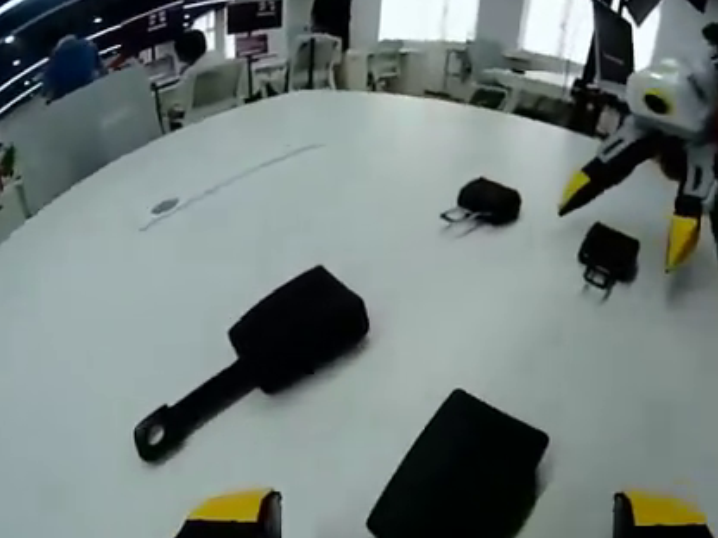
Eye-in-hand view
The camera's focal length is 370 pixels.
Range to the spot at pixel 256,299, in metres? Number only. 0.253
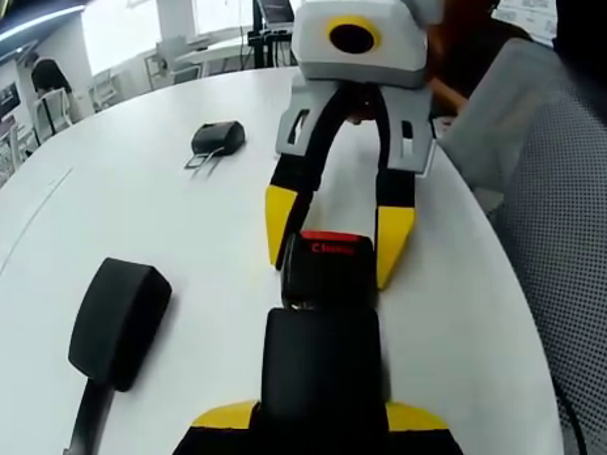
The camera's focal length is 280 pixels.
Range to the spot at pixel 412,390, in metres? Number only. 0.112
